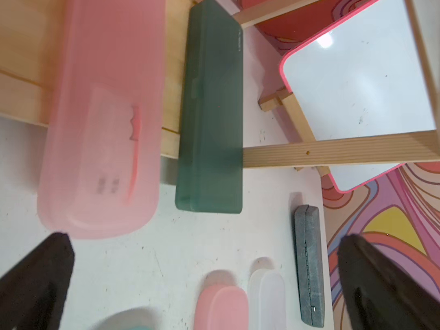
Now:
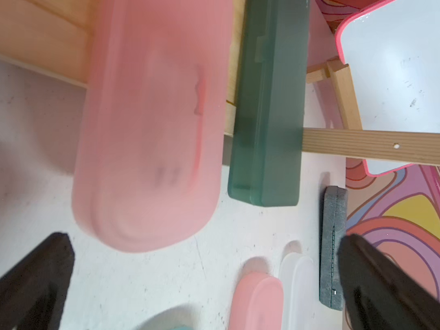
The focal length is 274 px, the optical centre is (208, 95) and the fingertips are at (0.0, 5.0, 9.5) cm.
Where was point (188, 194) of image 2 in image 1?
[128, 199]
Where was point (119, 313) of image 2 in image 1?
[82, 307]
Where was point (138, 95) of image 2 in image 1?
[82, 128]
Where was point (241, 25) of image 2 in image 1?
[182, 70]
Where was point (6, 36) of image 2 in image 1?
out of view
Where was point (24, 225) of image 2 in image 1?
[5, 230]
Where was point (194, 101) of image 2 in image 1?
[130, 130]
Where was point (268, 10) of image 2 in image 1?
[200, 57]
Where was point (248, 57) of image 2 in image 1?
[187, 95]
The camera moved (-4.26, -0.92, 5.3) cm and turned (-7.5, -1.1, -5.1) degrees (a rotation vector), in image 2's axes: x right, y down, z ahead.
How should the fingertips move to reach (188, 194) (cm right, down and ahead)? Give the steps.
Same point in image 1: (128, 199)
Lens distortion: small
Without the rotation = (128, 199) rotated by (7.5, 1.1, 5.1) degrees = (130, 152)
Disparity in x = 130 - 188 = -58 px
Pixels from centre = 130 - 208 = -78 px
Depth = (focal length * move right - pixels from centre * move ahead) / disparity = (274 * (-4.26) - (-78) * 5.3) / (-58) = (-1167.24 - (-413.4)) / (-58) = -753.84 / (-58) = 13.0 cm
Right of the camera ≈ -1.0 cm
Down from the camera ≈ 4.4 cm
From the fingertips = (right, down, depth) - fingertips = (-1.0, 4.4, 13.0) - (0.0, 5.0, 9.5) = (-1.0, -0.6, 3.5) cm
If I closed now, would that point be between the fingertips? no
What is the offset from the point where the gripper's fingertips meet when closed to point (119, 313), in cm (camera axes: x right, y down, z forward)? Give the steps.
Same point in image 1: (82, 307)
Lens distortion: small
Without the rotation = (82, 307) rotated by (7.5, 1.1, 5.1) degrees = (83, 243)
Disparity in y = 243 - 313 = -70 px
Pixels from centre = 243 - 95 = 148 px
Depth = (focal length * move down - pixels from centre * move ahead) / disparity = (274 * (-0.92) - 148 * 5.3) / (-70) = (-252.08 - 784.4) / (-70) = -1036.48 / (-70) = 14.8 cm
Right of the camera ≈ -4.9 cm
Down from the camera ≈ 11.0 cm
From the fingertips = (right, down, depth) - fingertips = (-4.9, 11.0, 14.8) - (0.0, 5.0, 9.5) = (-4.9, 6.0, 5.3) cm
If I closed now, would that point be between the fingertips? no
